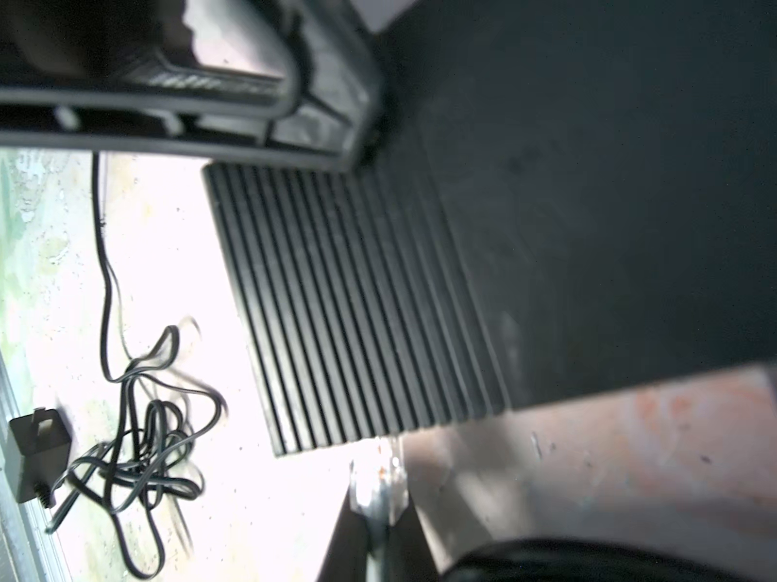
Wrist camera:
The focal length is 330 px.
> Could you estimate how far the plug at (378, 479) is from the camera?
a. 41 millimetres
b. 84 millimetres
b. 84 millimetres
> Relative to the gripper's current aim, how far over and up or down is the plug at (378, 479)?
Right 2 millimetres; up 12 millimetres.
